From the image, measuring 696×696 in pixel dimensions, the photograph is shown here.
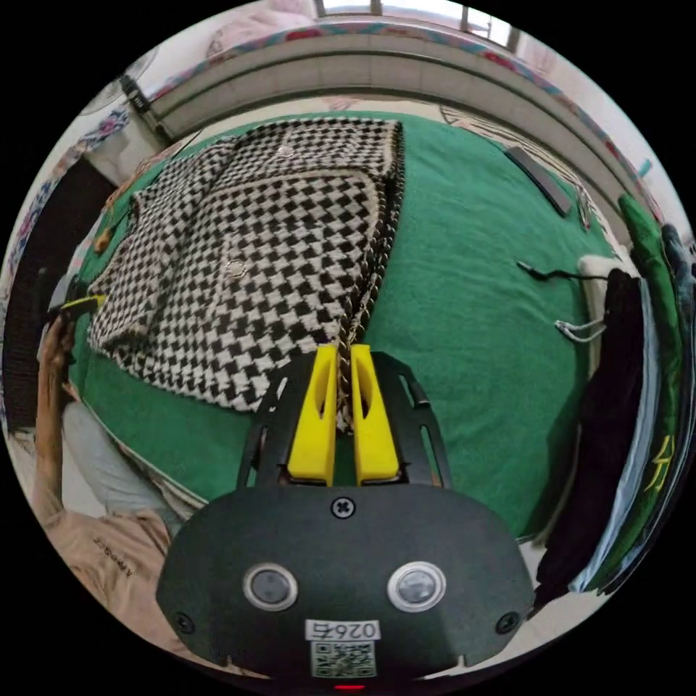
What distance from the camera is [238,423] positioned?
192 mm

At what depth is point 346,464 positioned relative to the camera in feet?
0.586

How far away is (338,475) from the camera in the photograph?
0.178 m

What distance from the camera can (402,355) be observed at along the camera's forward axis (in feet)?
0.630

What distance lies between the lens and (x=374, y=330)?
0.643ft
